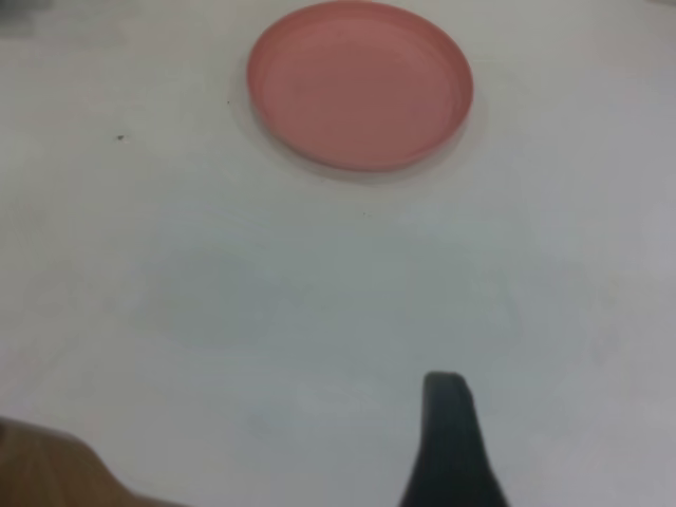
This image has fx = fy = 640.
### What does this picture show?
It shows a pinkish-red round plate on a whitish surface, with a blurry dark object at the bottom edge and a brown object in the lower left corner.

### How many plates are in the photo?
One plate

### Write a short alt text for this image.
A round pink plate sits on a pale, smooth surface.

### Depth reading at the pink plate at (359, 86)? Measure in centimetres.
The z-distance from the camera to the pink plate at (359, 86) is 58 cm.

